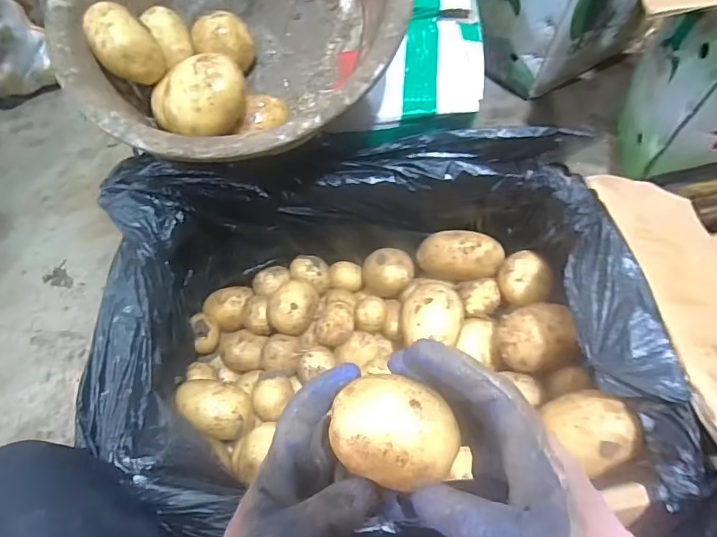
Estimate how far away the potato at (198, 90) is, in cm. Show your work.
Edge pixels: (151, 96), (246, 96)
Physical size ≈ 9.3 cm
Apparent size = 246 − 151 = 95 px
Focal length ≈ 480 px
Depth = focal length × physical size / apparent size = 480 × 9.3 / 95 = 47.0 cm
